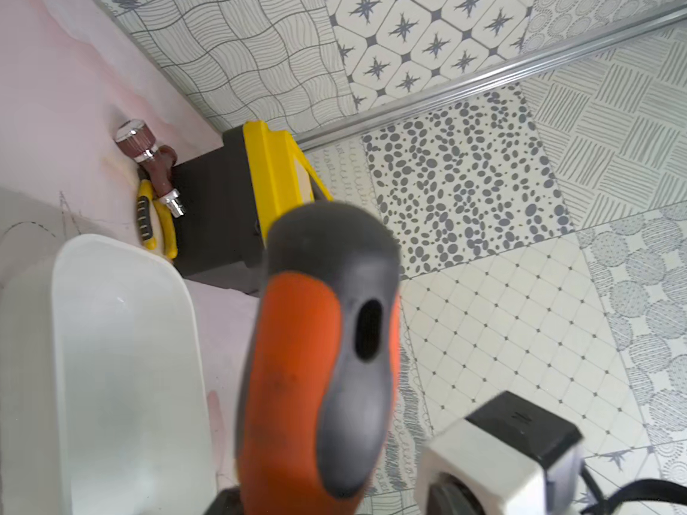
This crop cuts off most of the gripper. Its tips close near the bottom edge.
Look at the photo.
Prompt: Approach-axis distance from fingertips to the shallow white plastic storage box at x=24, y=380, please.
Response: 5.5 inches

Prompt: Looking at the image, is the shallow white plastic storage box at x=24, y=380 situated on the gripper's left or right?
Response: left

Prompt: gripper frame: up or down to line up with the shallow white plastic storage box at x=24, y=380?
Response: down

